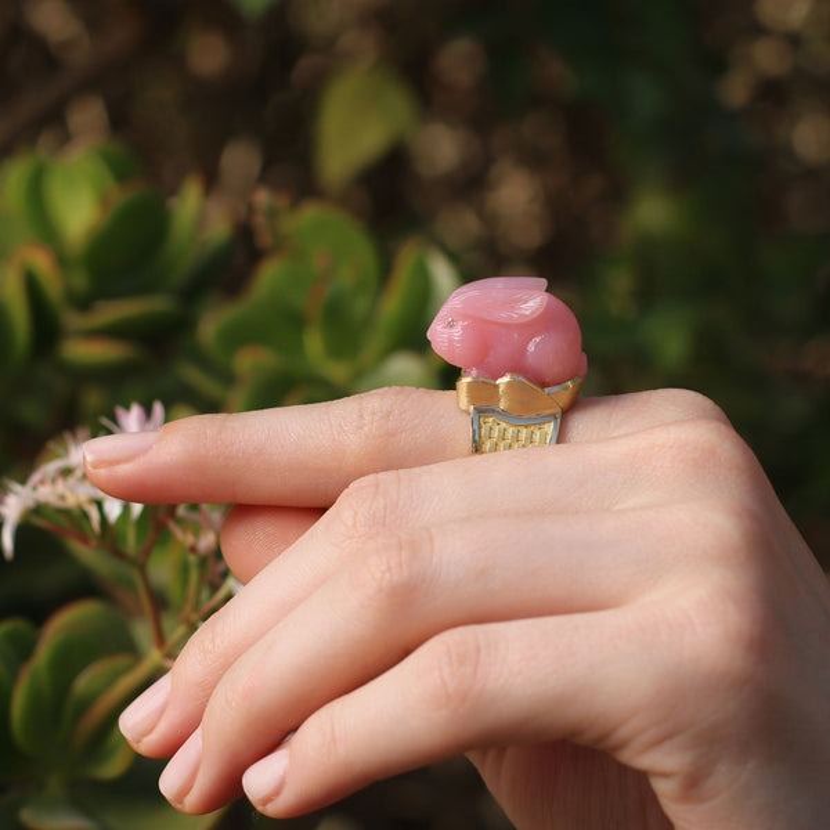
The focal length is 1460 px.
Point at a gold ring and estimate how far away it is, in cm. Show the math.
Pixel: (513, 411)
Opposite edges: (462, 408), (572, 404)
Size in the image = sqrt((572 - 462)^2 + (408 - 404)^2) = 110 px
Actual size ≈ 1.6 cm
Depth = focal length * actual size / size in the image = 1460 * 1.6 / 110 = 21.2 cm
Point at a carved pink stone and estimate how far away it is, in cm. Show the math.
Pixel: (509, 331)
Opposite edges: (436, 317), (581, 346)
Size in the image = sqrt((581 - 436)^2 + (346 - 317)^2) = 148 px
Actual size ≈ 2.2 cm
Depth = focal length * actual size / size in the image = 1460 * 2.2 / 148 = 21.7 cm
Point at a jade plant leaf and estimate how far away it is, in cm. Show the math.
Pixel: (62, 671)
Opposite edges: (18, 744), (103, 602)
Size in the image = sqrt((103 - 18)^2 + (744 - 602)^2) = 165 px
Actual size ≈ 2.7 cm
Depth = focal length * actual size / size in the image = 1460 * 2.7 / 165 = 23.9 cm
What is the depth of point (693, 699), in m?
0.187
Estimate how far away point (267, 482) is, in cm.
22.1
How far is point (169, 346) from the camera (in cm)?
31.0
